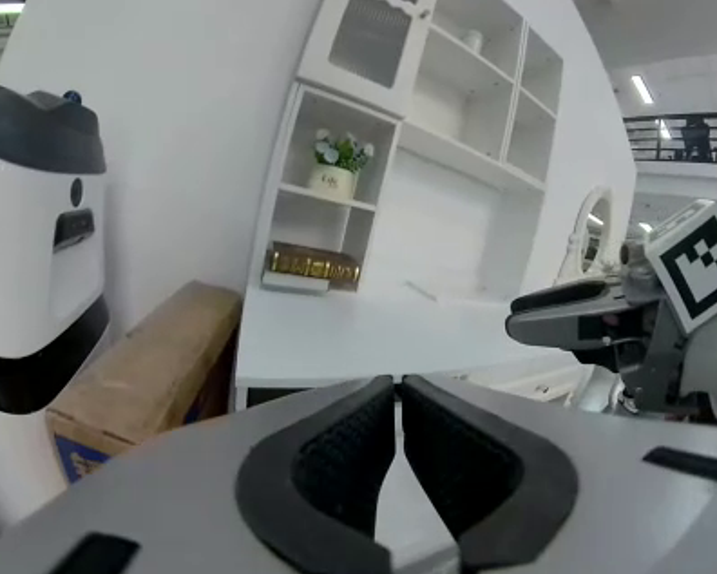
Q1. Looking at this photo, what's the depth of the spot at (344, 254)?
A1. 80.9 centimeters.

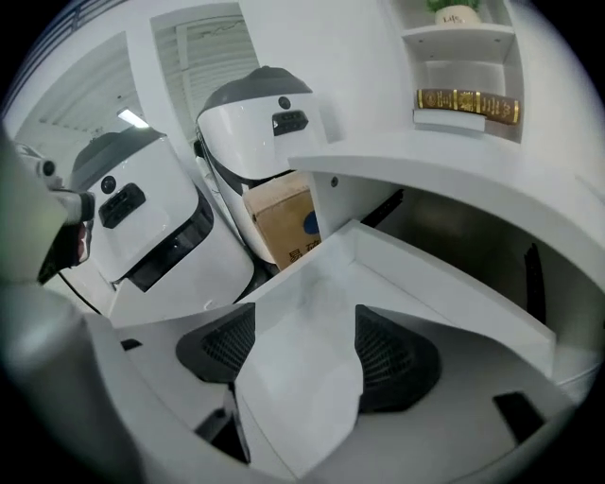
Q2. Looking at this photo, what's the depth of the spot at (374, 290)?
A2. 20.3 centimeters.

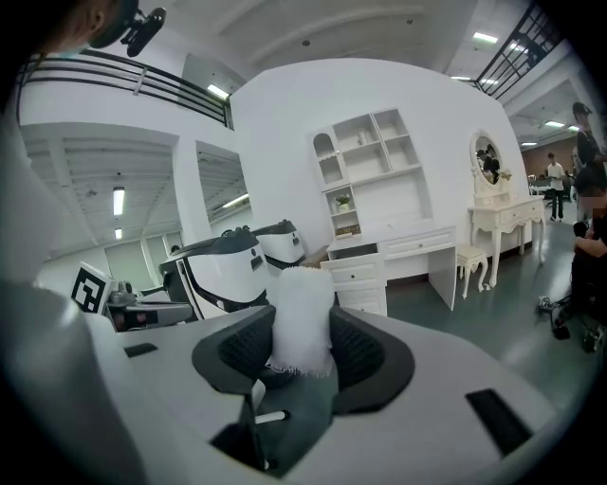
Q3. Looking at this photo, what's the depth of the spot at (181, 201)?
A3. 118.5 centimeters.

